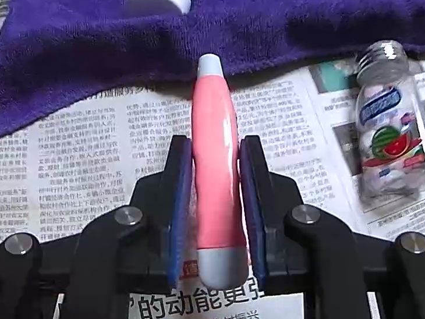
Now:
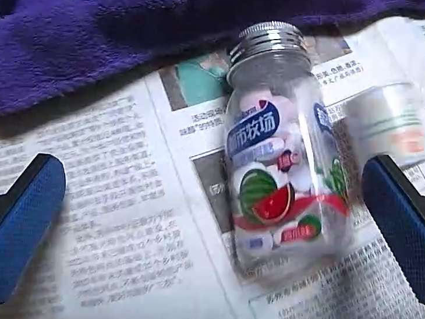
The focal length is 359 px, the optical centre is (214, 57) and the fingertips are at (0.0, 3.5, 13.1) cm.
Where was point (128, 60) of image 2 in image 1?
[296, 54]
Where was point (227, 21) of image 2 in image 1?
[358, 38]
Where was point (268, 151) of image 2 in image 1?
[394, 114]
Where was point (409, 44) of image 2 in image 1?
out of view
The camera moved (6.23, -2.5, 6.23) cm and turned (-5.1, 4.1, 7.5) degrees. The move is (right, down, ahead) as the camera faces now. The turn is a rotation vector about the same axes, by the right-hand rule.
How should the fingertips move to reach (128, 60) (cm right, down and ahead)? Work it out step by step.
In image 1: (296, 54)
Lens distortion: small
With the camera's turn undone = (296, 54) rotated by (5.1, -4.1, -7.5) degrees = (267, 13)
Disparity in x = 267 - 128 = 139 px
Pixels from centre = 267 - 214 = 53 px
Depth = (focal length * move right - pixels from centre * move ahead) / disparity = (359 * 6.23 - 53 * 6.23) / 139 = (2236.57 - 330.19) / 139 = 1906.38 / 139 = 13.7 cm
Right of the camera = (x - centre x) * depth / focal length = (128 - 214) * 13.7 / 359 = -3.3 cm
Down from the camera = (y - centre y) * depth / focal length = (60 - 57) * 13.7 / 359 = 0.1 cm
Offset = (right, down, depth) - fingertips = (-3.3, 0.1, 13.7) - (0.0, 3.5, 13.1) = (-3.3, -3.4, 0.6) cm
If I closed now, would that point be between the fingertips? no
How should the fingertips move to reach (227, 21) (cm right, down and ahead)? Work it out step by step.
In image 1: (358, 38)
Lens distortion: too large to triangulate
Depth by eye: about 14.4 cm
Right of the camera = (x - centre x) * depth / focal length = (227 - 214) * 14.4 / 359 = 0.5 cm
Down from the camera = (y - centre y) * depth / focal length = (21 - 57) * 14.4 / 359 = -1.4 cm
Offset = (right, down, depth) - fingertips = (0.5, -1.4, 14.4) - (0.0, 3.5, 13.1) = (0.5, -4.9, 1.3) cm
If I closed now, would that point be between the fingertips? no
